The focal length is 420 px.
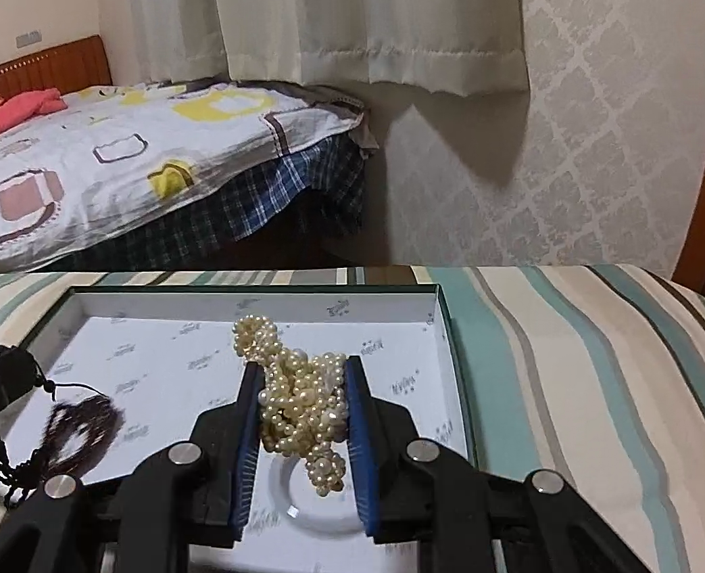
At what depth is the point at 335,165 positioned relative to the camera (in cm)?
89.3

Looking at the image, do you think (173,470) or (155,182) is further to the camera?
(155,182)

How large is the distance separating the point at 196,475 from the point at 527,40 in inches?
29.45

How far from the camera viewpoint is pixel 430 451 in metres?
0.08

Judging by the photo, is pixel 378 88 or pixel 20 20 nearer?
pixel 378 88

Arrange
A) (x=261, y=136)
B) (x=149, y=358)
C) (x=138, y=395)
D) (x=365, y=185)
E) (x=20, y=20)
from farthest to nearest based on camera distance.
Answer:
(x=20, y=20) > (x=365, y=185) > (x=261, y=136) > (x=149, y=358) > (x=138, y=395)

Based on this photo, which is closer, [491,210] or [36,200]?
[36,200]

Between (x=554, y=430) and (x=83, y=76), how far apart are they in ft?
9.18

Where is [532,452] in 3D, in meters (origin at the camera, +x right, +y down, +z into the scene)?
(0.114, 0.102, 0.225)

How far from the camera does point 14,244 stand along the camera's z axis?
485 mm

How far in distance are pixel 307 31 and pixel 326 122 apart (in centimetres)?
20.3

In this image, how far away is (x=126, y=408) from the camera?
25.2 centimetres

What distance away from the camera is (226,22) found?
0.95 metres

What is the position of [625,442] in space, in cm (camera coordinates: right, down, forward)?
(18.7, 10.4, 21.9)

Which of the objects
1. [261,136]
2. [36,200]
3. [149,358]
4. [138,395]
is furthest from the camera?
[261,136]

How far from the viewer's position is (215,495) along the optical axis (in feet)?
0.21

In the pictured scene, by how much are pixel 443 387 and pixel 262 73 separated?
950mm

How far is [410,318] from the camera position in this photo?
31.9cm

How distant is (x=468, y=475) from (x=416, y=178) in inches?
34.39

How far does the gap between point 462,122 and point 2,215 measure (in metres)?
0.86

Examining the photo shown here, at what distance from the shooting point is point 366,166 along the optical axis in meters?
0.98

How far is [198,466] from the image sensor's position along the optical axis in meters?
0.07

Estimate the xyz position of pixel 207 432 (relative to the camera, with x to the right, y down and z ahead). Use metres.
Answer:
(-0.030, 0.032, 0.081)
